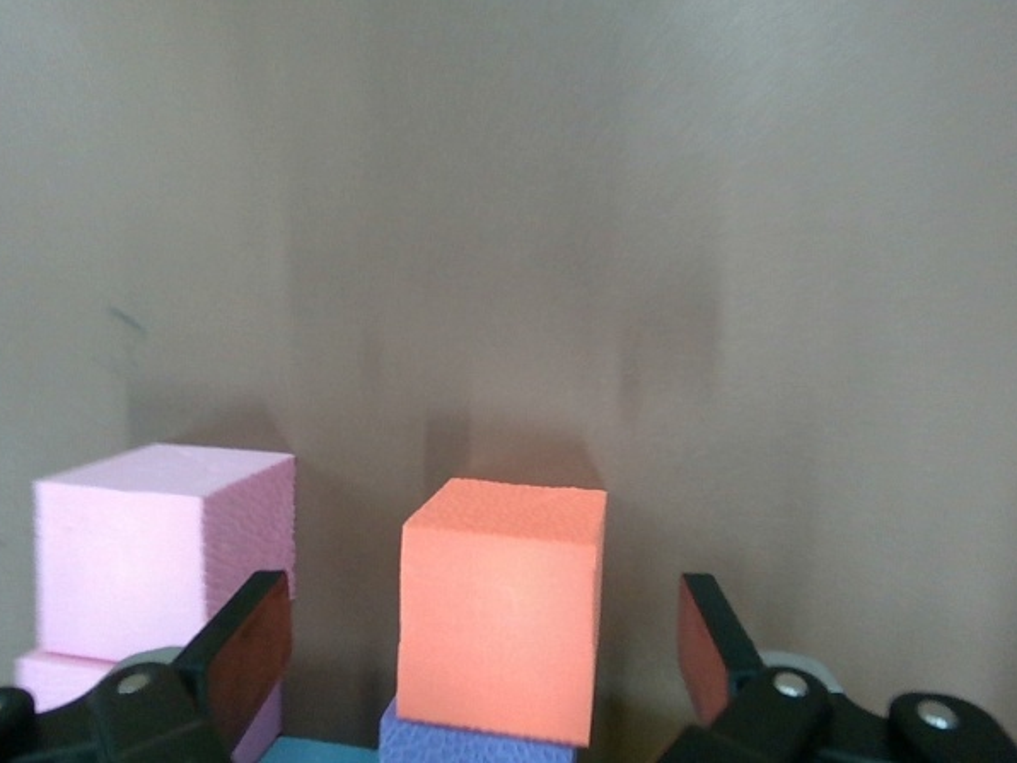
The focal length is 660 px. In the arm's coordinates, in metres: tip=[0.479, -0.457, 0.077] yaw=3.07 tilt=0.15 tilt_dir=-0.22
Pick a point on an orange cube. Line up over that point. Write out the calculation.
Orange cube: pixel (499, 606)
Where the gripper would land: (501, 573)
Gap right in the image ≈ -0.001 m
Gap up in the image ≈ -0.010 m
Image right, in the arm's axes = (cos(yaw), sin(yaw)) = (cos(3.07), sin(3.07)) = (-0.997, 0.072)
Image up, in the arm's axes = (-sin(yaw), cos(yaw)) = (-0.072, -0.997)
Move = gap right * image right + gap up * image up = -0.001 * (-0.997, 0.072) + (-0.010) * (-0.072, -0.997) = (0.002, 0.010) m
Goal = tip + move = (0.479, -0.457) + (0.002, 0.010) = (0.481, -0.447) m
Length of the move = sqrt(0.002^2 + 0.010^2) = 0.010 m
Lined up before the move (within 0.02 m)? 0.010 < 0.02, so yes
